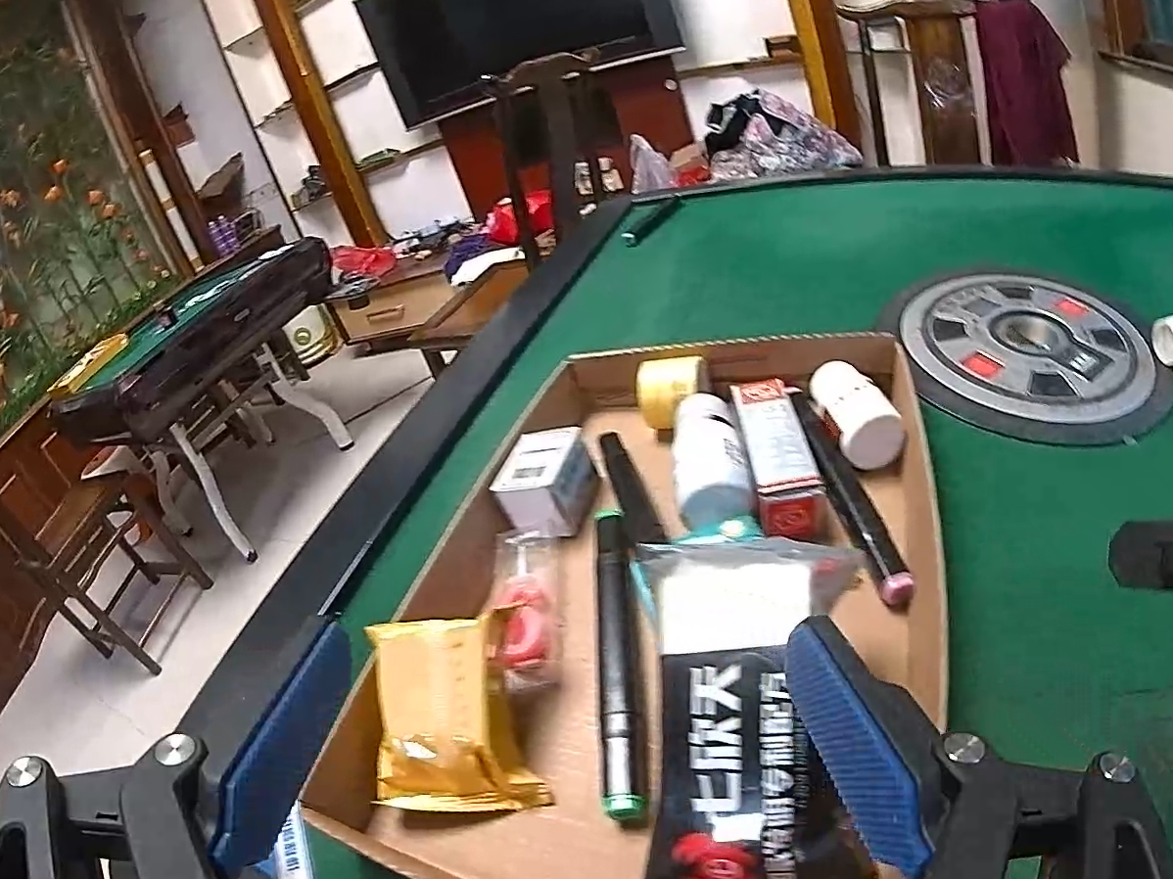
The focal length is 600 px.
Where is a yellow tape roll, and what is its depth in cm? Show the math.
Position in the image: (667, 382)
Endpoints: (636, 398), (701, 389)
Apparent size = sqrt((701 - 636)**2 + (398 - 389)**2) = 66 px
Actual size ~ 3.5 cm
Depth = focal length * actual size / apparent size = 600 * 3.5 / 66 = 31.8 cm
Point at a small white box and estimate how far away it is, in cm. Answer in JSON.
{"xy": [541, 487], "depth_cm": 27.9}
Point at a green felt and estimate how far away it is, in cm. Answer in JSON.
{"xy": [748, 271], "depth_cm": 49.3}
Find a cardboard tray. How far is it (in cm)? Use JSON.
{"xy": [558, 872], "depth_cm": 16.6}
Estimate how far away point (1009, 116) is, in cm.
86.6
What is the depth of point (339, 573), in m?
0.32
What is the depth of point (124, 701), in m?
1.33
